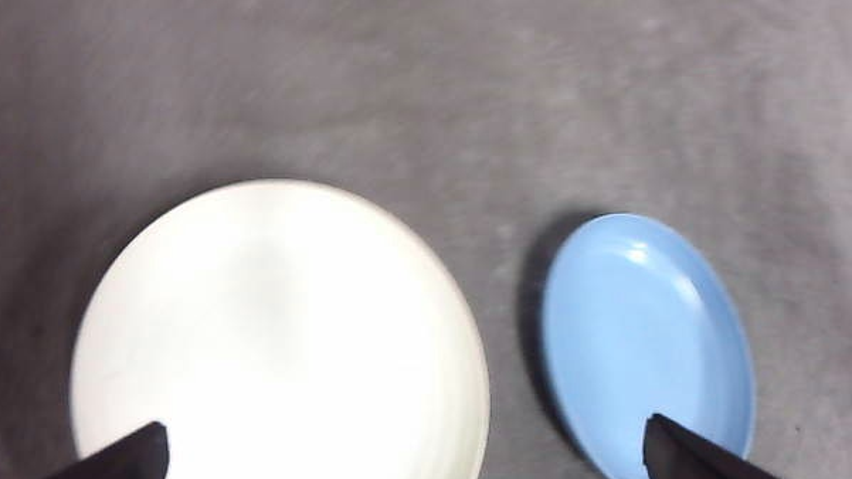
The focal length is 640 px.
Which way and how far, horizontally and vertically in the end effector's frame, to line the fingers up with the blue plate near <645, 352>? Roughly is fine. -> Go 167 millimetres right and 137 millimetres down.
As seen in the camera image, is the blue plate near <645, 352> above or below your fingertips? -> The blue plate near <645, 352> appears above the fingertips in the camera image.
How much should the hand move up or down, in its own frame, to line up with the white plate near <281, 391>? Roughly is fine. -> It's 93 millimetres down in the gripper's frame.
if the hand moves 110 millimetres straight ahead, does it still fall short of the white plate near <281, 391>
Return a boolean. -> True
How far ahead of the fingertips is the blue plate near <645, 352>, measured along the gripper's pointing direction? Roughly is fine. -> 307 millimetres from the fingertips.
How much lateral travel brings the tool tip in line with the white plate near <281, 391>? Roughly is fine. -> For the white plate near <281, 391>: 65 millimetres left.
